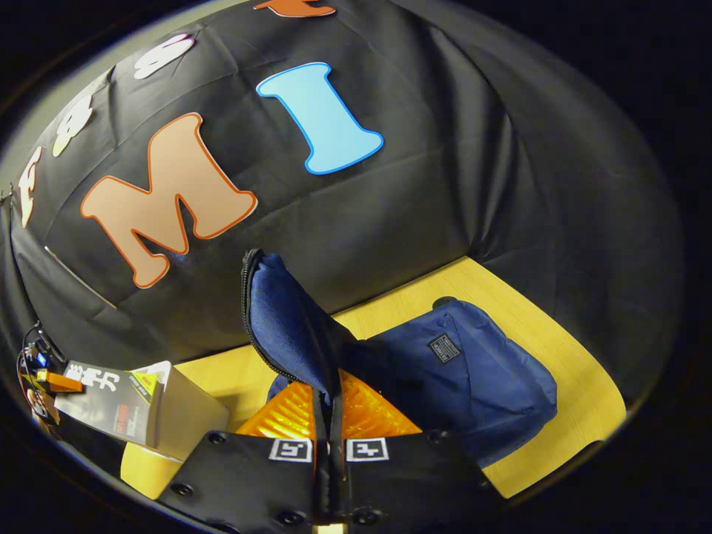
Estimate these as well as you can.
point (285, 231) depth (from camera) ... 0.43m
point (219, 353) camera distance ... 0.57m
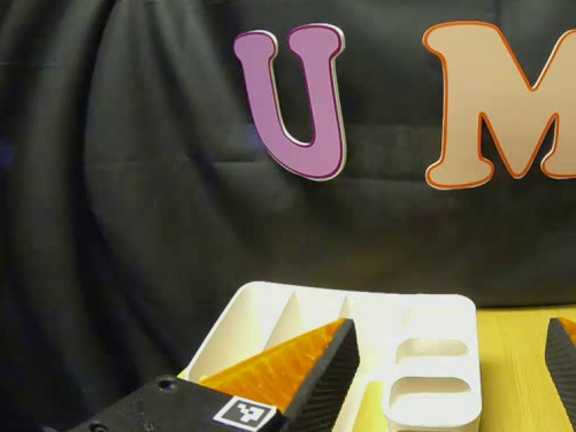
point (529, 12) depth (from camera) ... 0.43m
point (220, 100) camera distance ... 0.69m
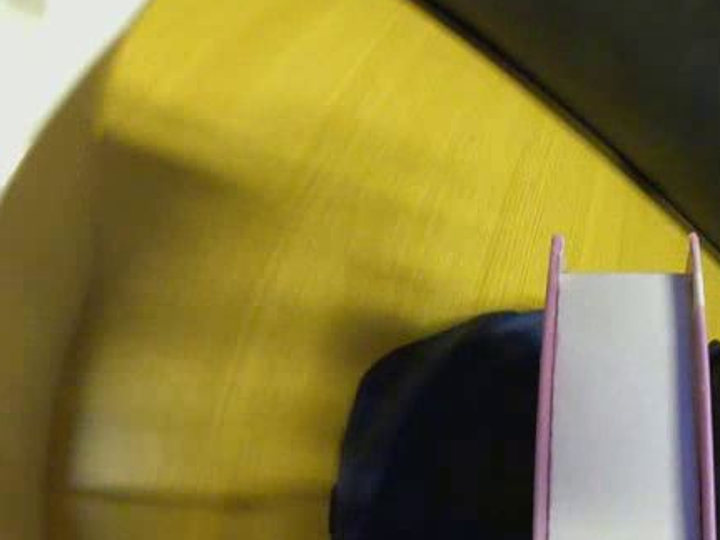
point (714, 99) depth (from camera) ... 0.29m
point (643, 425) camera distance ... 0.09m
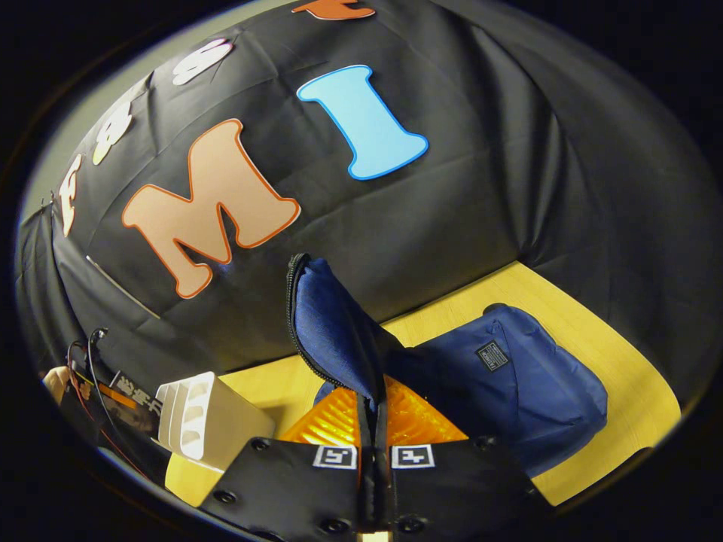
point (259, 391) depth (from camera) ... 0.53m
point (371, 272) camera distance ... 0.48m
